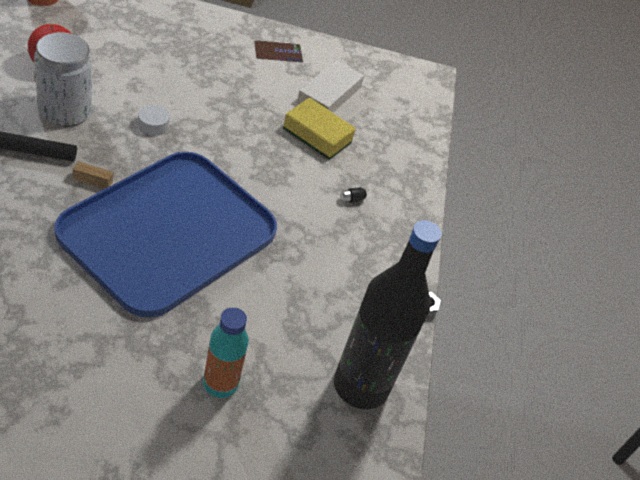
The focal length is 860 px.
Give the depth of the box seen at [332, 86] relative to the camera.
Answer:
1.47 meters
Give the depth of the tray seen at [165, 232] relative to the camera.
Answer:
1.22 meters
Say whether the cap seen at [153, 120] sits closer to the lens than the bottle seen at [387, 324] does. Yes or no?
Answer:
no
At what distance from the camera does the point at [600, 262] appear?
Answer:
2.41 meters
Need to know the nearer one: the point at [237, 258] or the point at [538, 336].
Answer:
the point at [237, 258]
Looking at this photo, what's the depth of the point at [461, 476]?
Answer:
1.87 meters
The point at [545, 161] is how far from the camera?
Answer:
2.66 meters
